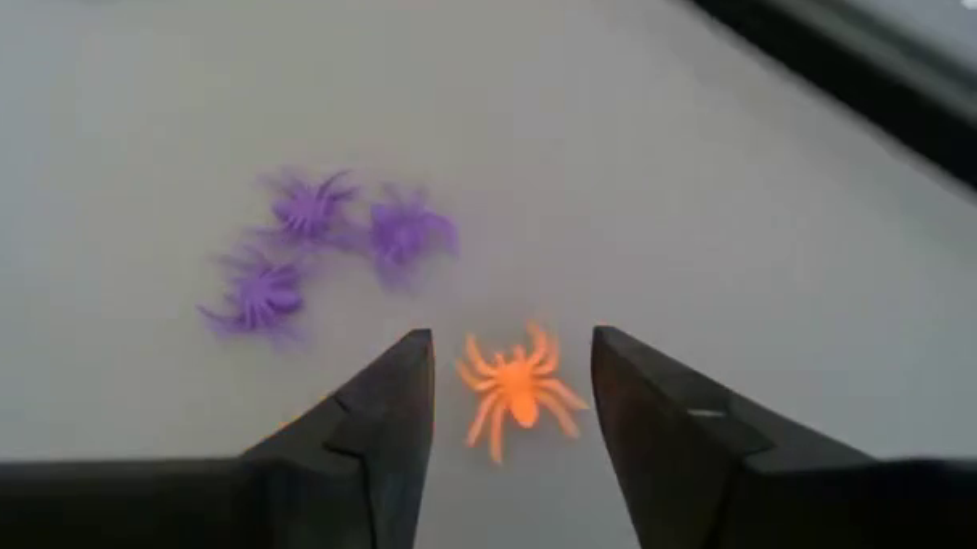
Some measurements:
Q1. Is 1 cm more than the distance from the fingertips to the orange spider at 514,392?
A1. Nope.

